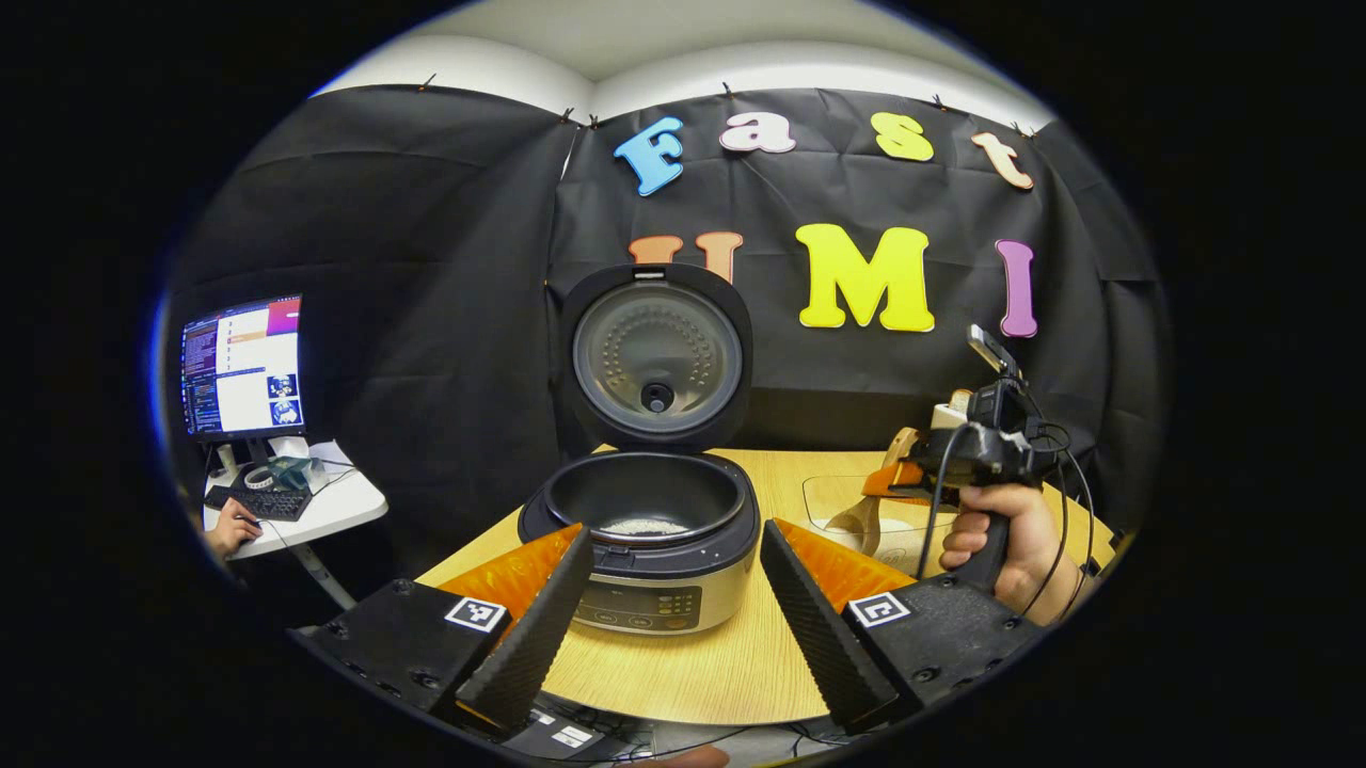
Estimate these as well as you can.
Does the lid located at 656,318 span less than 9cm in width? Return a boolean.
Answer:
False
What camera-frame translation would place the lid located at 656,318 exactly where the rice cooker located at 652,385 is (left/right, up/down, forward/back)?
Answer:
Left 0.7cm, then down 8.0cm, then forward 3.1cm
